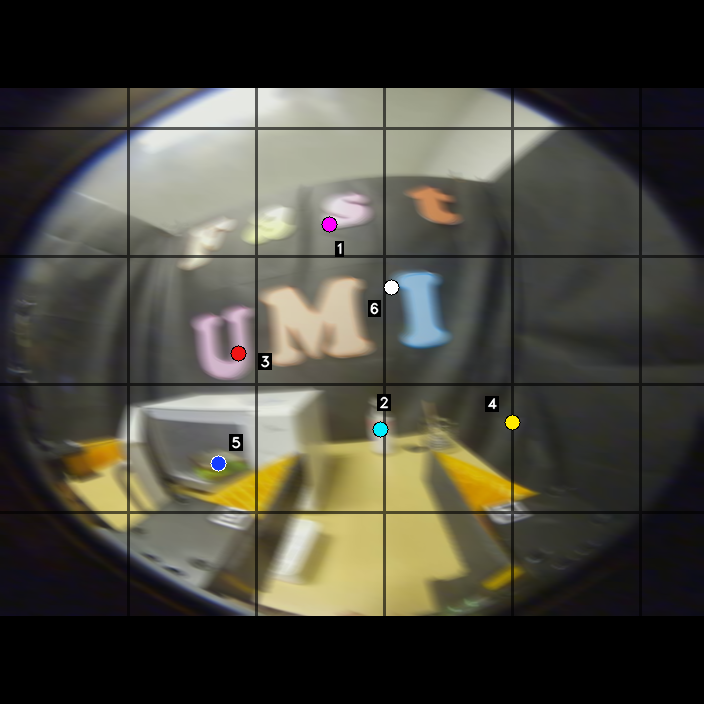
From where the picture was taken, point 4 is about 0.735 m away.
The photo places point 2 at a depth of 0.648 m.
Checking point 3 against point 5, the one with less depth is point 5.
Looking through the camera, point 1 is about 0.856 m away.
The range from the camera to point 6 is 0.798 m.
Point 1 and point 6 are 0.421 m apart.
